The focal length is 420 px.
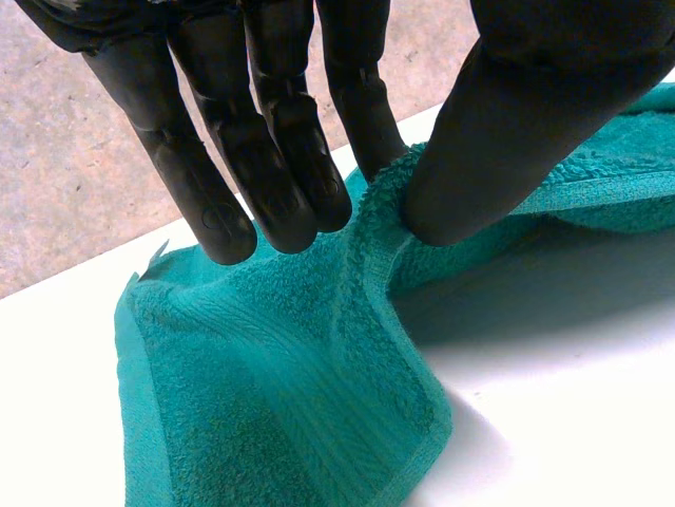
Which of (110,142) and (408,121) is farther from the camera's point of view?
(408,121)

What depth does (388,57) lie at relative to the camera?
77.9cm

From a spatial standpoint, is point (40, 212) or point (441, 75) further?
point (441, 75)

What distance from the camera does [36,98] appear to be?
1.792ft

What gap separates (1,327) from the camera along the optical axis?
17.73 inches

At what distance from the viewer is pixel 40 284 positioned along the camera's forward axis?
1.867 ft

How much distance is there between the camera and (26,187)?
1.846ft

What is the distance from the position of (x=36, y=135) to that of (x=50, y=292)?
0.709 ft

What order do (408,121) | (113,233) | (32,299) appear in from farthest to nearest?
1. (408,121)
2. (113,233)
3. (32,299)

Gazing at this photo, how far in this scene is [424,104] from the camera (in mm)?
841

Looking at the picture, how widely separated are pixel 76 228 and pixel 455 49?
2.540 ft

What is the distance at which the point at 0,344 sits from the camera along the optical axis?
40.1 cm

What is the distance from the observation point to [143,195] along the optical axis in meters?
0.63

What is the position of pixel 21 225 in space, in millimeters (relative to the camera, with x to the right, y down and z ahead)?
(-440, -44, 569)

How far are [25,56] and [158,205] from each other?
0.25 m

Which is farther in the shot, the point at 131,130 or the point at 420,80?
the point at 420,80

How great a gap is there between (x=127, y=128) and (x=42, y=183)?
0.14 meters

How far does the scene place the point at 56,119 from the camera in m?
0.56

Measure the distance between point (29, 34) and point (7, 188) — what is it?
201 mm

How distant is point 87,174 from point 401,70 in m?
0.58

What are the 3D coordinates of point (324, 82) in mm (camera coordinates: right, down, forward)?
(-25, -307, 728)

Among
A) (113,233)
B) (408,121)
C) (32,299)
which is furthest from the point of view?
(408,121)

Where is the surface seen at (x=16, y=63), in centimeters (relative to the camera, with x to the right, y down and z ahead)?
(-41.5, -24.9, 52.9)
